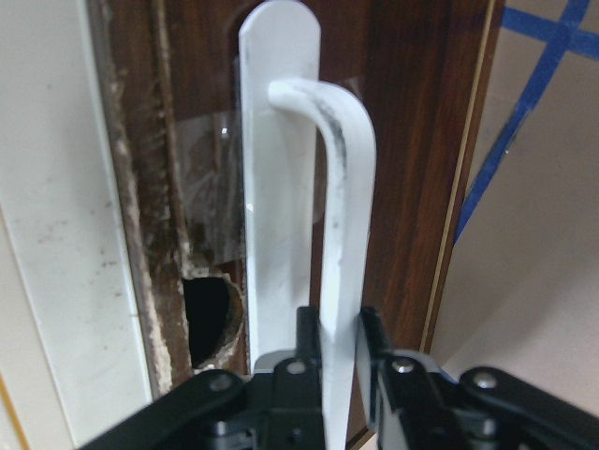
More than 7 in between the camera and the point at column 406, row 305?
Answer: Yes
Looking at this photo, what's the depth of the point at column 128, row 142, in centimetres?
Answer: Approximately 11.1 cm
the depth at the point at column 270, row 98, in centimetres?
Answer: Approximately 13.0 cm
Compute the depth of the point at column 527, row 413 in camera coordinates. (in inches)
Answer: Approximately 3.6 in
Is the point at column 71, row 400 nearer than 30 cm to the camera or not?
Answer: Yes
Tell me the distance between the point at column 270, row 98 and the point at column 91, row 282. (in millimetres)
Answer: Approximately 74 mm
